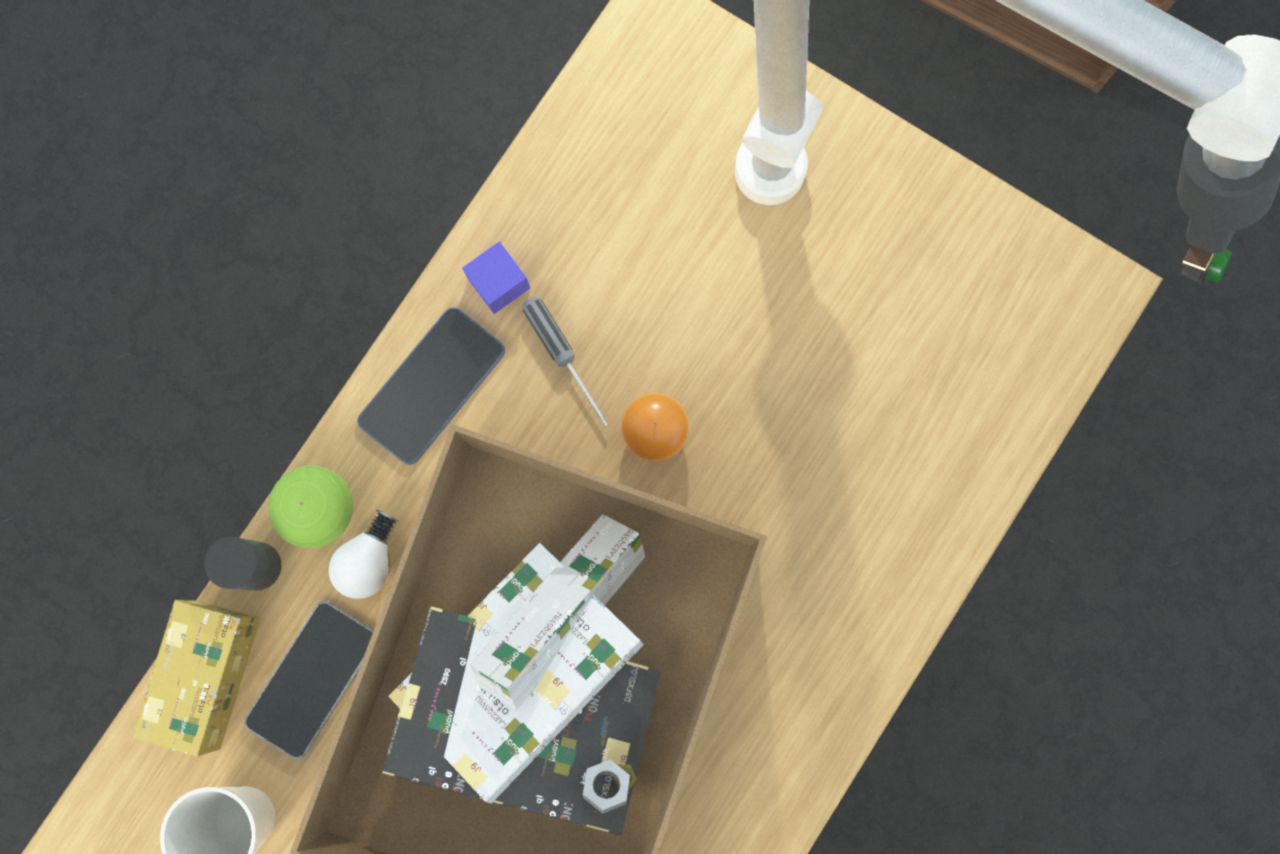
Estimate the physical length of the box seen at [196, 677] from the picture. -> 0.4 feet
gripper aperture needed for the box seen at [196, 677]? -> 0.3 feet
